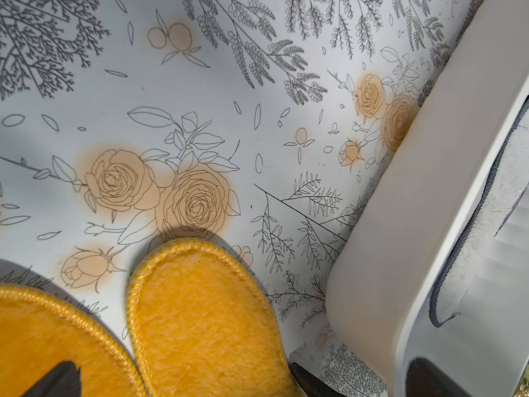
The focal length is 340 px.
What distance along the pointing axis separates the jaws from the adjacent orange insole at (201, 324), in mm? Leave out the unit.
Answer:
70
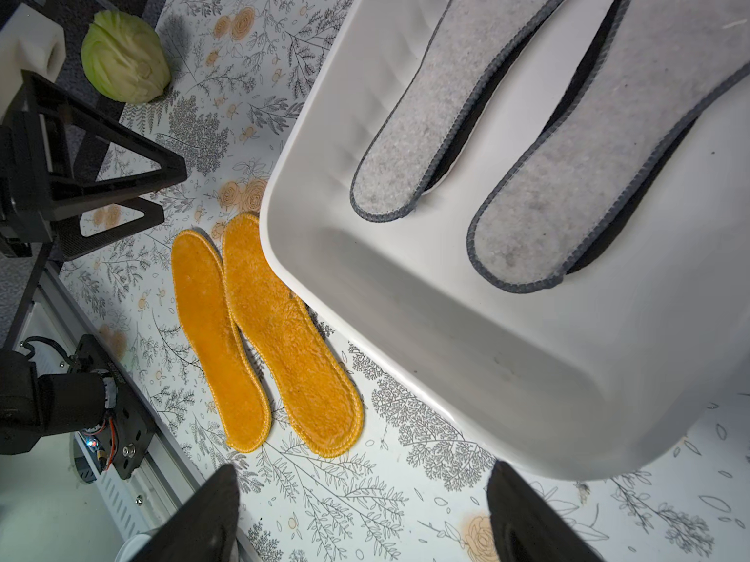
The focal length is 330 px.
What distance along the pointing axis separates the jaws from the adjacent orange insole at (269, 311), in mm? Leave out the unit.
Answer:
197
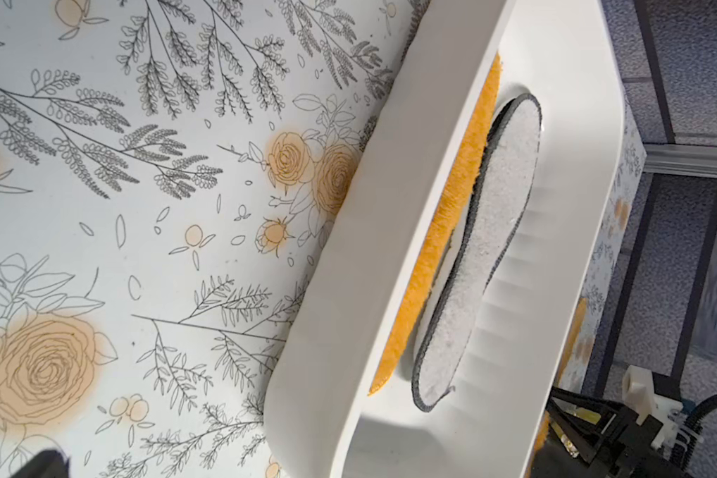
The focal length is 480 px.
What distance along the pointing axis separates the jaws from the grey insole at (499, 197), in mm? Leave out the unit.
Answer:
276
